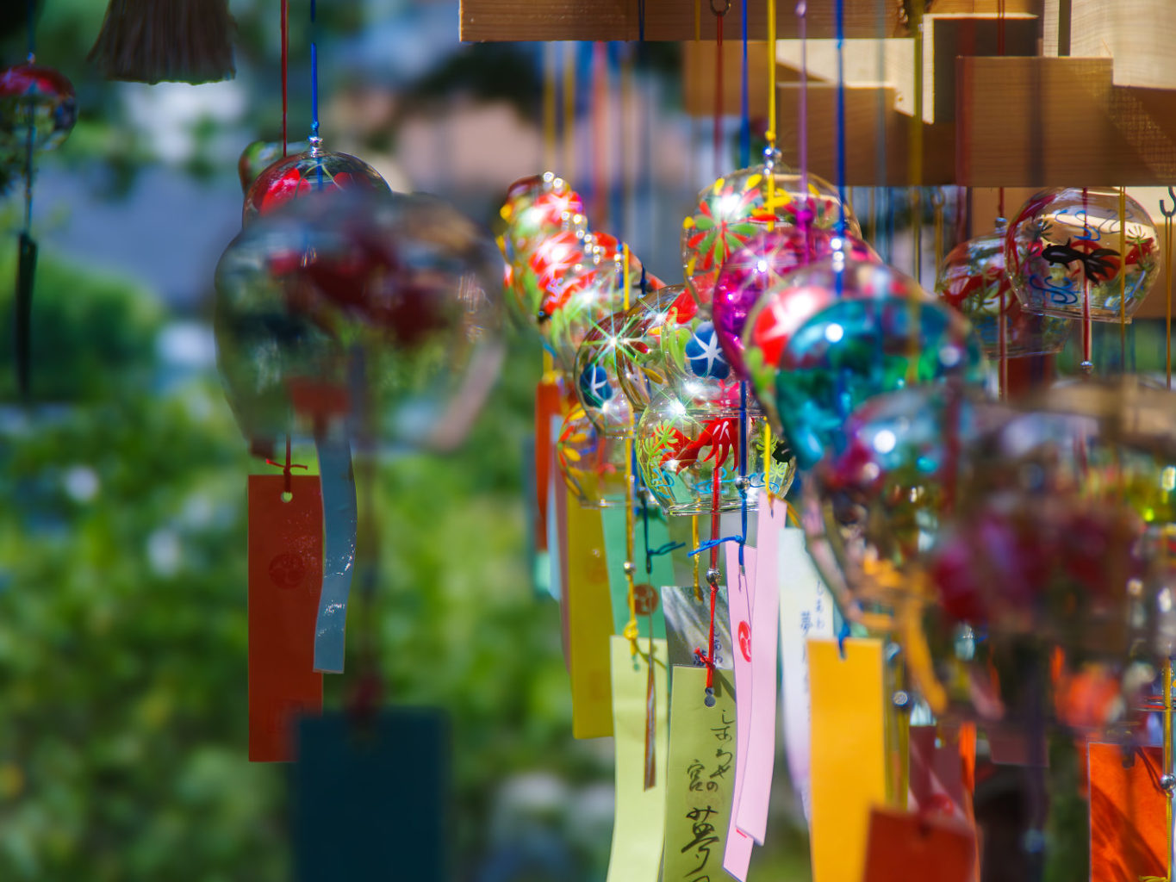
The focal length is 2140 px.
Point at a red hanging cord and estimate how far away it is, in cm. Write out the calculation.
Pixel: (718, 98)
Opposite edges: (718, 14), (718, 177)
Apparent span = 177 - 14 = 163 px
Real span ~ 8.7 cm
Depth = focal length * real span / apparent span = 2140 * 8.7 / 163 = 114.2 cm
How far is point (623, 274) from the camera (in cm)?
131.4
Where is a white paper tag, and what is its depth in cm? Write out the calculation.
Pixel: (793, 649)
Opposite edges: (798, 530), (805, 816)
Apparent span = sqrt((805 - 798)**2 + (816 - 530)**2) = 286 px
Real span ~ 15.1 cm
Depth = focal length * real span / apparent span = 2140 * 15.1 / 286 = 113.0 cm
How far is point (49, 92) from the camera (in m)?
1.331
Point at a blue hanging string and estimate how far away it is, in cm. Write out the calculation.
Pixel: (743, 475)
Opposite edges: (743, 380), (743, 567)
Apparent span = 567 - 380 = 187 px
Real span ~ 8.9 cm
Depth = focal length * real span / apparent span = 2140 * 8.9 / 187 = 101.9 cm
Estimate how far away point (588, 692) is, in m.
1.313
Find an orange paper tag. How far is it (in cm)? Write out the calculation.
Pixel: (283, 611)
Opposite edges: (277, 761), (291, 478)
Apparent span = sqrt((291 - 277)**2 + (761 - 478)**2) = 283 px
Real span ~ 14.0 cm
Depth = focal length * real span / apparent span = 2140 * 14.0 / 283 = 105.9 cm
